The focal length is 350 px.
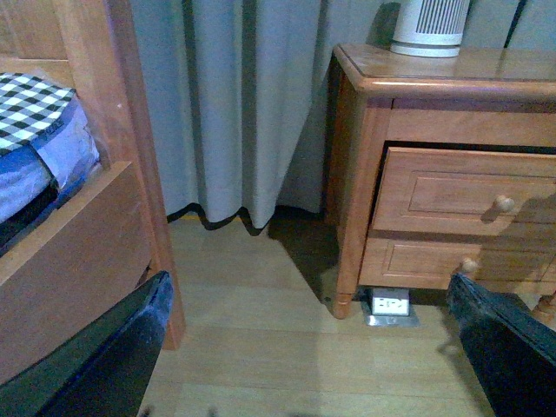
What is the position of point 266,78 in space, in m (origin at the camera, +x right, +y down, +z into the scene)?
(-0.025, -0.292, 0.750)

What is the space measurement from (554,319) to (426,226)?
0.388m

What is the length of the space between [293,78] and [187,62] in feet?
0.804

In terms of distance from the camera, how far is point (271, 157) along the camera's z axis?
2.818 feet

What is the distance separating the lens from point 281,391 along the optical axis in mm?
609

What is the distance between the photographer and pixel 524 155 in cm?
51.1

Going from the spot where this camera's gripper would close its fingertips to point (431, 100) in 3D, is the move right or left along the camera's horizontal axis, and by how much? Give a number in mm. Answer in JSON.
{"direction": "right", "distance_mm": 204}

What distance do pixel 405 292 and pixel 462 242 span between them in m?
0.200

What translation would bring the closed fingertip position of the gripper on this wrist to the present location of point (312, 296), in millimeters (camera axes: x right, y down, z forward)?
(71, 171, 701)

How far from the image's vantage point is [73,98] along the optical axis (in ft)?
1.241

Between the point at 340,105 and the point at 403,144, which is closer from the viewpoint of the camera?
the point at 403,144

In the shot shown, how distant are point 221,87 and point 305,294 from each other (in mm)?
506

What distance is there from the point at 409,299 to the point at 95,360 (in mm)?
827

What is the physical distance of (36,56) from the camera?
415 mm

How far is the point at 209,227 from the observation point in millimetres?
1023

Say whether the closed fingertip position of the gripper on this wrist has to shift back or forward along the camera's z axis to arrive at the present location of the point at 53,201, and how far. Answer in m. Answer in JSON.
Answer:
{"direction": "forward", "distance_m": 0.236}

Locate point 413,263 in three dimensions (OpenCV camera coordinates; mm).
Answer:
(251, 92, 637)

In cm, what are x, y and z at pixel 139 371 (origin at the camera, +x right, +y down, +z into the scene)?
(-3.3, 3.8, 8.3)

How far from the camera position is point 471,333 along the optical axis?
9.0 cm

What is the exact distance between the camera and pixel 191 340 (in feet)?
2.269

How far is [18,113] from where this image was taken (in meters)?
0.331

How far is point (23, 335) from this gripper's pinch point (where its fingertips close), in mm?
280

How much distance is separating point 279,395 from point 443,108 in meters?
0.533

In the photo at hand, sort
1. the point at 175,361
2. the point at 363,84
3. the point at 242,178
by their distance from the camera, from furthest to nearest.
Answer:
the point at 242,178 → the point at 175,361 → the point at 363,84

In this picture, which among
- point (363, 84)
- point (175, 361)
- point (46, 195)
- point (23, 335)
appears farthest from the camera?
point (175, 361)

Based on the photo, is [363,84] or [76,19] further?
[363,84]
